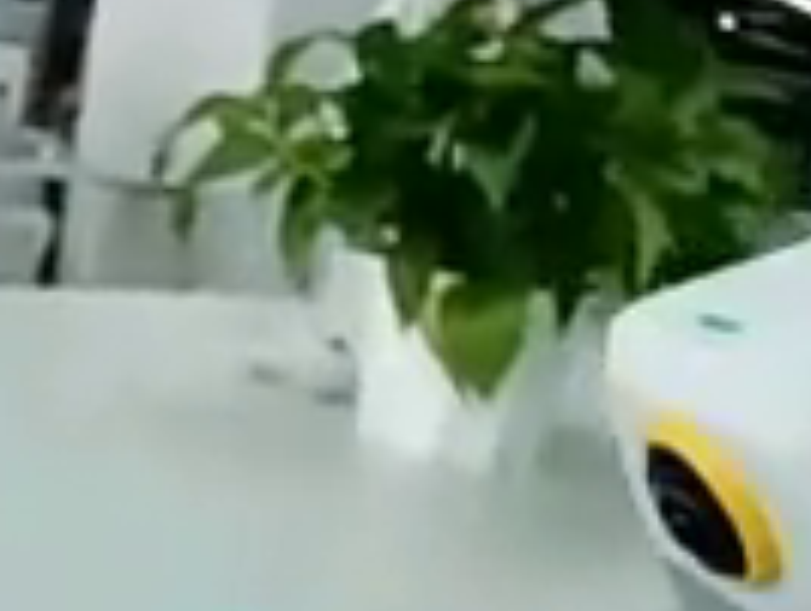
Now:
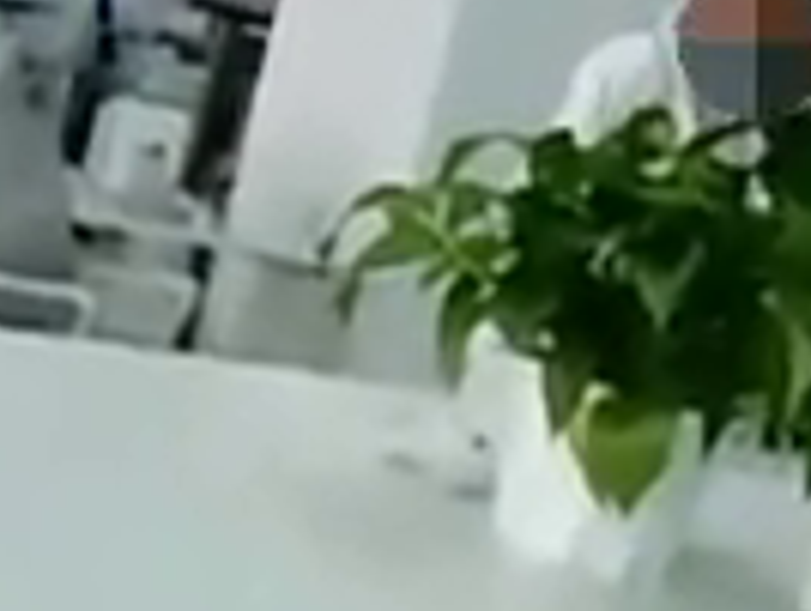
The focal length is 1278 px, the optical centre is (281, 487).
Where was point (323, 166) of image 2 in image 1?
[163, 83]
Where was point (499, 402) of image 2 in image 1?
[352, 300]
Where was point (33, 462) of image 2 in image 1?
out of view
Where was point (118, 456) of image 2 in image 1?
out of view
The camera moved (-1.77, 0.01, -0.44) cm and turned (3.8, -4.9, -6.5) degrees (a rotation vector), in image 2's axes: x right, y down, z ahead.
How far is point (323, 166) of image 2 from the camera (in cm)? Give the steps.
In image 1: (163, 83)
Lens distortion: too large to triangulate
Depth ≈ 337.5 cm
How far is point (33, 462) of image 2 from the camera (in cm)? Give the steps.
In image 1: out of view, so can't triangulate
Depth ≈ 78.6 cm
